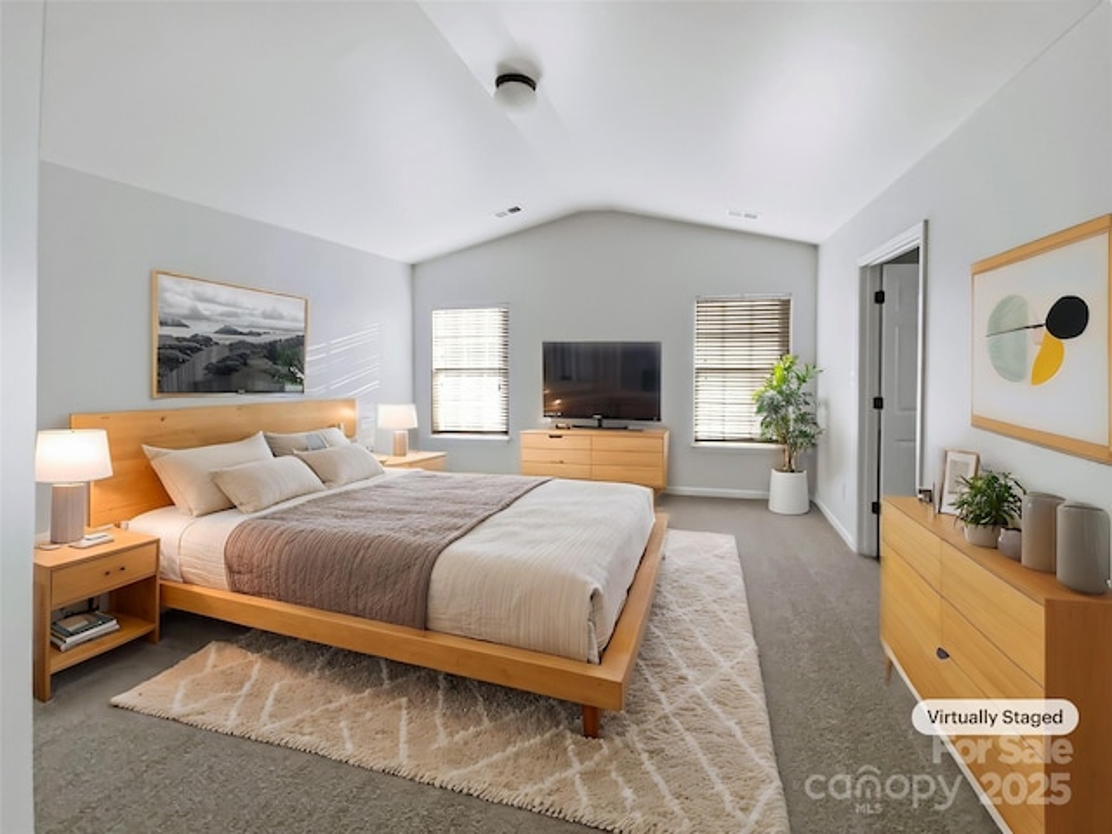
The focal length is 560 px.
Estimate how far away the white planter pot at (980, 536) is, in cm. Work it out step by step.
Edges: (963, 532), (1000, 534)
True span ≈ 12.6 cm
Span in pixels = √((1000 − 963)² + (534 − 532)²) = 37 px
Depth = focal length × true span / span in pixels = 560 × 12.6 / 37 = 190.7 cm
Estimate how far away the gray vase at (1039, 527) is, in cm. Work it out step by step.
Edges: (1044, 493), (1035, 570)
True span ≈ 23.5 cm
Span in pixels = √((1044 − 1035)² + (570 − 493)²) = 78 px
Depth = focal length × true span / span in pixels = 560 × 23.5 / 78 = 168.7 cm
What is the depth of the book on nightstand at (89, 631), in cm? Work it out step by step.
Edges: (51, 643), (115, 618)
True span ≈ 31.9 cm
Span in pixels = √((115 − 51)² + (643 − 618)²) = 69 px
Depth = focal length × true span / span in pixels = 560 × 31.9 / 69 = 258.9 cm
